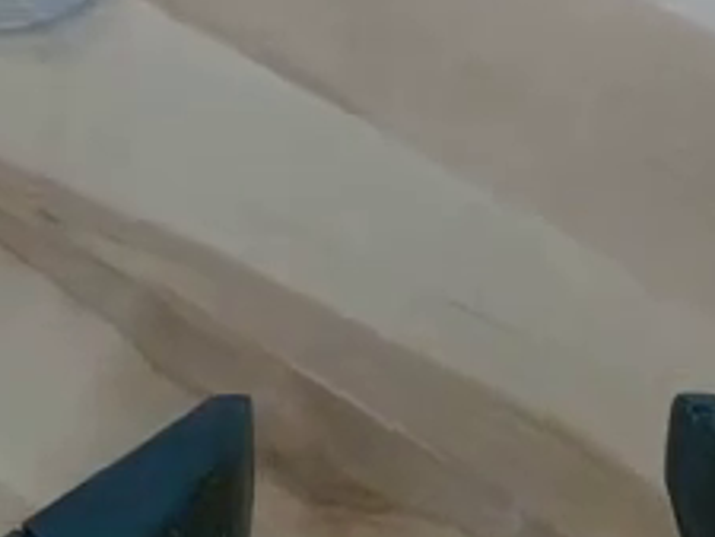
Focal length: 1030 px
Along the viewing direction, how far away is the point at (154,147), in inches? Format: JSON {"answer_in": 7.6}
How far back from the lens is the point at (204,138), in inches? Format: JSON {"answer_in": 7.6}
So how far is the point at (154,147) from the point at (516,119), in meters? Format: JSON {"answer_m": 0.067}
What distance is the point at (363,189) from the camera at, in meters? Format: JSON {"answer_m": 0.187}
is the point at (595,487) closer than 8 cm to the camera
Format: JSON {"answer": false}
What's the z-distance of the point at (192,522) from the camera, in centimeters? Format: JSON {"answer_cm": 8.1}
